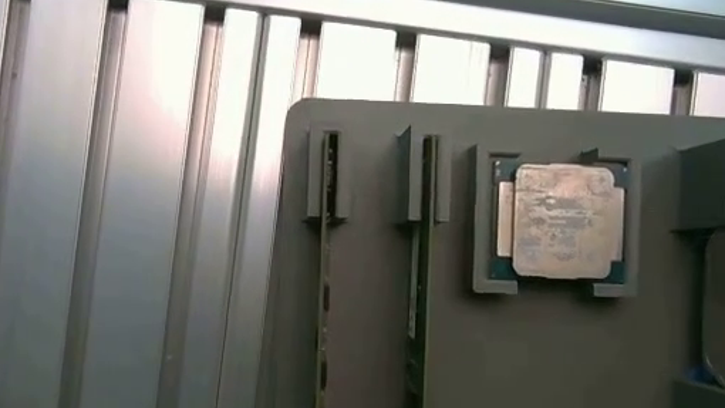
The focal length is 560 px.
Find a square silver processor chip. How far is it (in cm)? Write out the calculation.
Location: (567, 206)
Endpoints: (566, 278), (569, 165)
Size in the image = √((569 - 566)² + (278 - 165)²) = 113 px
Actual size ≈ 4.3 cm
Depth = focal length × actual size / size in the image = 560 × 4.3 / 113 = 21.3 cm
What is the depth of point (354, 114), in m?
0.226
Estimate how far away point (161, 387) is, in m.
0.228
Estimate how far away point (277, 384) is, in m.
0.226
